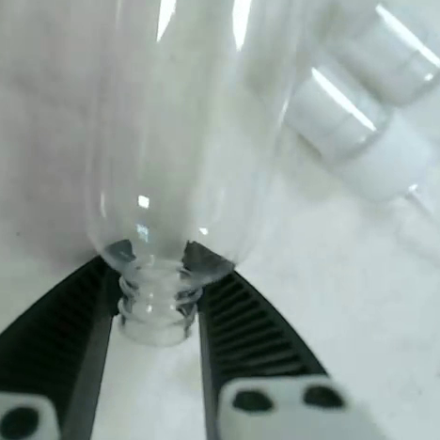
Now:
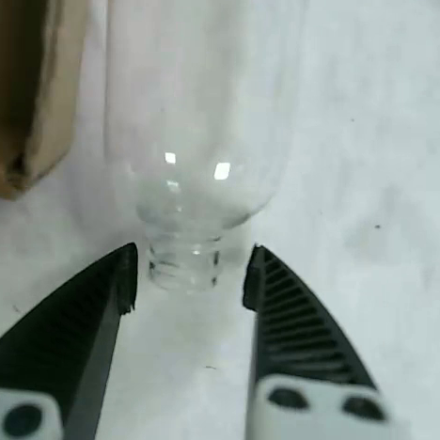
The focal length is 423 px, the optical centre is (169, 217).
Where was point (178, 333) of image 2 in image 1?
hidden
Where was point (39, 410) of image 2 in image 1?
on the gripper
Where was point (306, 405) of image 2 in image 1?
on the gripper
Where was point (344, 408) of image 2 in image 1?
on the gripper
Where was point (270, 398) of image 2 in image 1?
on the gripper
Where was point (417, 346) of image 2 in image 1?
out of view
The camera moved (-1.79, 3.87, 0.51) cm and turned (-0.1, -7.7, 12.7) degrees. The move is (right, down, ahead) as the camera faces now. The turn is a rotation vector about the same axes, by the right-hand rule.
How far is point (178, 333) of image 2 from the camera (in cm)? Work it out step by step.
In image 1: hidden, so can't triangulate
Estimated depth ~ 14.8 cm
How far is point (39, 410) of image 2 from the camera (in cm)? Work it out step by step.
In image 1: it moves with the camera, so can't triangulate
Estimated depth ~ 7.5 cm
